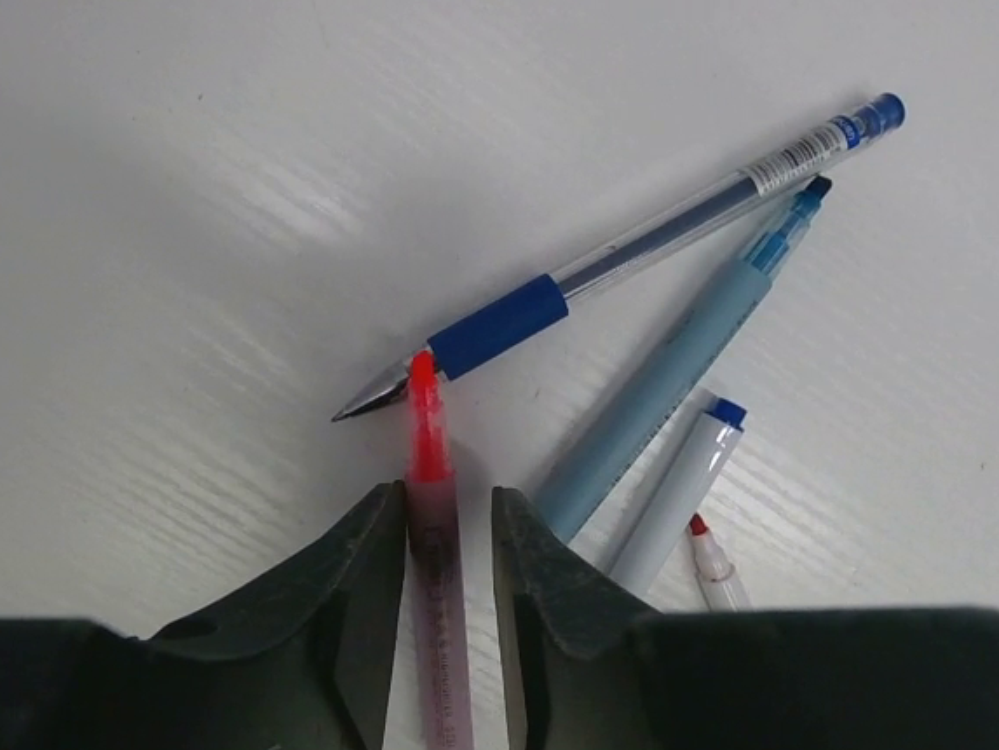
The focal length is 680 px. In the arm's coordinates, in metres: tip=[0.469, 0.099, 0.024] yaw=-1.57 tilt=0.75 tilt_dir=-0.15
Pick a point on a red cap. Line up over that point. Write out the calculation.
Red cap: at (431, 464)
Spot straight below the gripper: (447, 497)
Offset right in the picture ~ -0.003 m
Offset up in the picture ~ 0.008 m
Picture right, in the arm's axes = (cos(yaw), sin(yaw)) = (cos(-1.57), sin(-1.57)) = (0.001, -1.000)
Picture up, in the arm's axes = (-sin(yaw), cos(yaw)) = (1.000, 0.001)
Move = offset right * picture right + offset up * picture up = -0.003 * (0.001, -1.000) + 0.008 * (1.000, 0.001) = (0.008, 0.003) m
Goal = tip + move = (0.469, 0.099) + (0.008, 0.003) = (0.477, 0.102) m
Distance to move = sqrt(0.008**2 + 0.003**2) = 0.009 m
Lined up before moving (within 0.02 m)? 0.009 < 0.02, so yes
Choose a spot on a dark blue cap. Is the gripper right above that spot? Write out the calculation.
Dark blue cap: at (726, 412)
Spot straight below the gripper: (447, 497)
Offset right in the picture ~ 0.065 m
Offset up in the picture ~ 0.016 m
Picture right, in the arm's axes = (cos(yaw), sin(yaw)) = (cos(-1.57), sin(-1.57)) = (0.001, -1.000)
Picture up, in the arm's axes = (-sin(yaw), cos(yaw)) = (1.000, 0.001)
Move = offset right * picture right + offset up * picture up = 0.065 * (0.001, -1.000) + 0.016 * (1.000, 0.001) = (0.016, -0.065) m
Goal = tip + move = (0.469, 0.099) + (0.016, -0.065) = (0.485, 0.034) m
Distance to move = sqrt(0.016**2 + (-0.065)**2) = 0.067 m
Lined up (within 0.02 m)? 0.067 >= 0.02, so no
